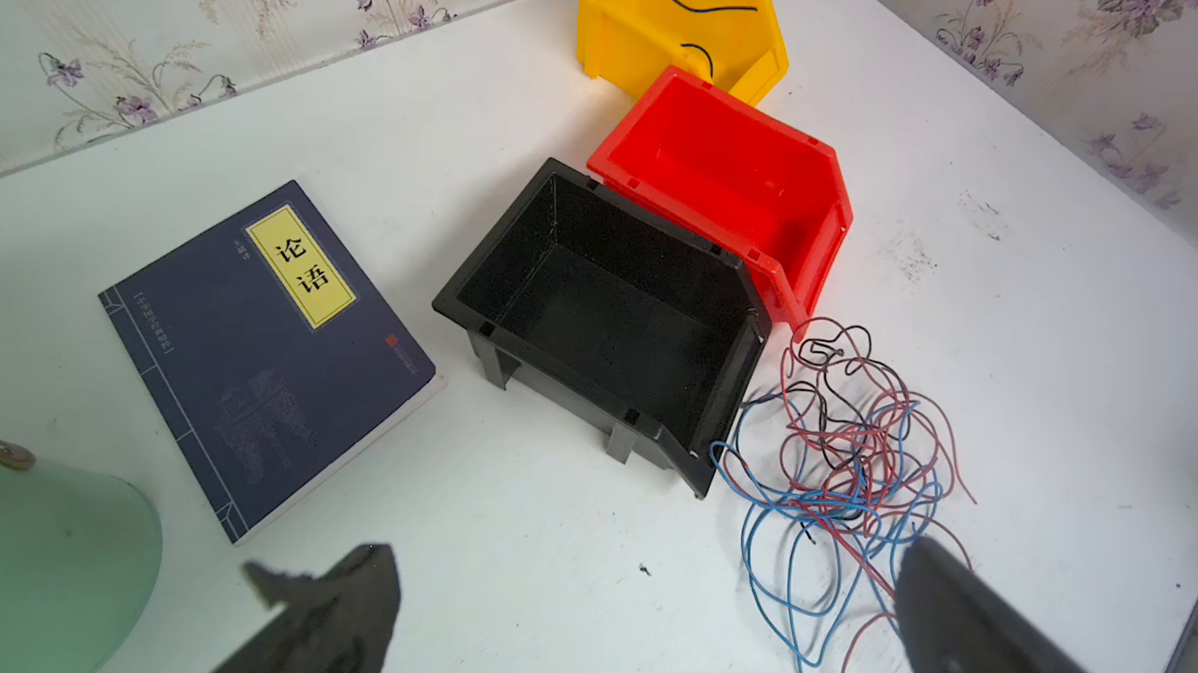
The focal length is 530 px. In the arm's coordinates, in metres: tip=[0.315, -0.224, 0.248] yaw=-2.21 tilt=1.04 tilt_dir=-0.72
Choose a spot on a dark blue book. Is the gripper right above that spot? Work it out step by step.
Dark blue book: pixel (264, 347)
Going straight down, the gripper lands at: (588, 603)
Gap right in the picture ~ -0.207 m
Gap up in the picture ~ 0.126 m
Picture right, in the arm's axes = (cos(yaw), sin(yaw)) = (cos(-2.21), sin(-2.21)) = (-0.597, -0.803)
Picture up, in the arm's axes = (-sin(yaw), cos(yaw)) = (0.803, -0.597)
Move = gap right * picture right + gap up * picture up = -0.207 * (-0.597, -0.803) + 0.126 * (0.803, -0.597) = (0.225, 0.091) m
New position = tip + move = (0.315, -0.224) + (0.225, 0.091) = (0.540, -0.133) m
Distance to move = sqrt(0.225**2 + 0.091**2) = 0.243 m
Lined up (within 0.02 m)? 0.243 >= 0.02, so no
